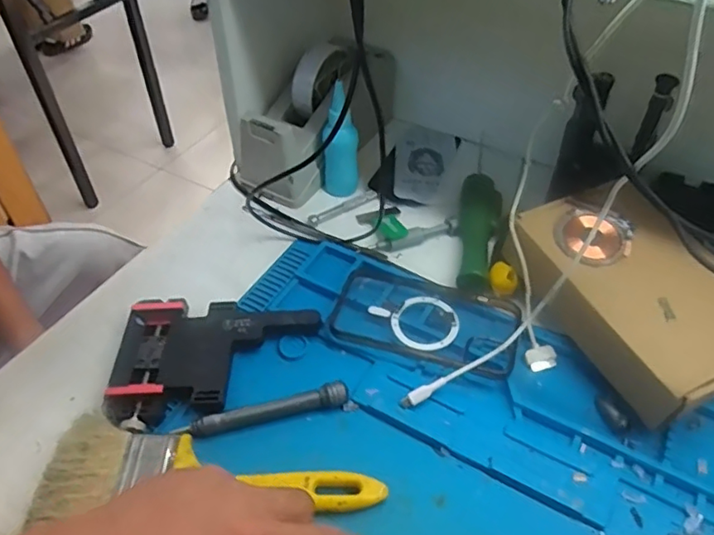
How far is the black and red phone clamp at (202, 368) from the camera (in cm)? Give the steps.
Edges: (128, 315), (320, 325)
Actual size: about 14.8 cm
Size in pixels = sqrt((320 - 128)^2 + (325 - 315)^2) = 192 px
Focal length: about 570 px
Depth = focal length * actual size / size in pixels = 570 * 14.8 / 192 = 43.9 cm
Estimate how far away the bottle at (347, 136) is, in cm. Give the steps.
Edges: (339, 80), (339, 197)
Actual size: about 11.7 cm
Size in pixels = 197 - 80 = 117 px
Depth = focal length * actual size / size in pixels = 570 * 11.7 / 117 = 57.0 cm
